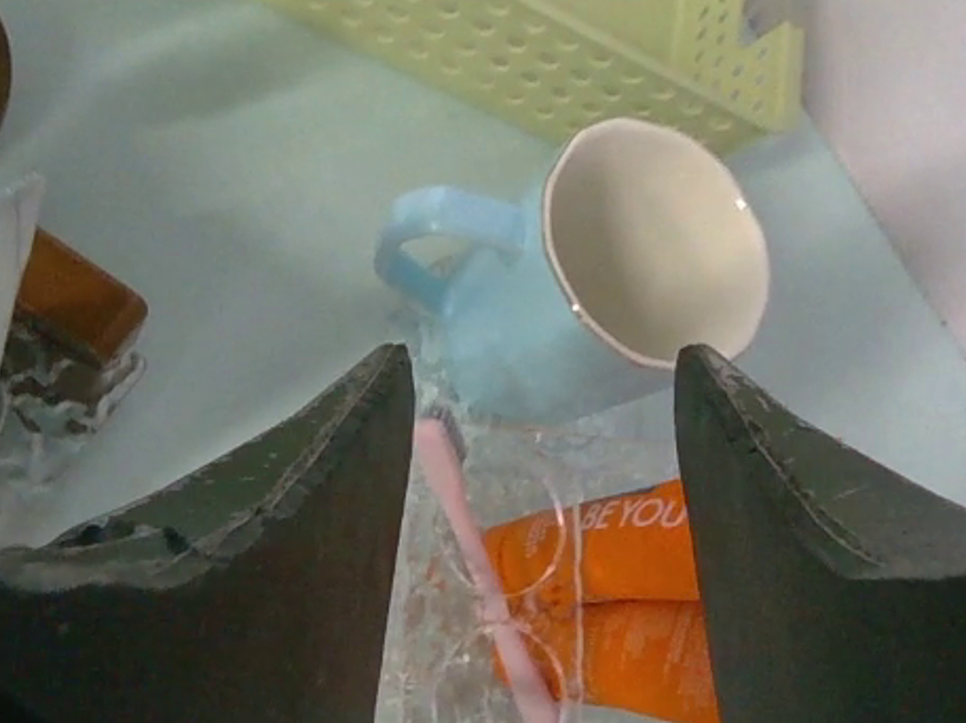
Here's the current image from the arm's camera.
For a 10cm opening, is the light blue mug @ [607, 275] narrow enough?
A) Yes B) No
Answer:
A
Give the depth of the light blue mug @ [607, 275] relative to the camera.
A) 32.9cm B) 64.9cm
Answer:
A
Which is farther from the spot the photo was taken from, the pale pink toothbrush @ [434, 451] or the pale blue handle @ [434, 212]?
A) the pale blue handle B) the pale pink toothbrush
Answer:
B
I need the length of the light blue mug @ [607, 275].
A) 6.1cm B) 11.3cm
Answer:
B
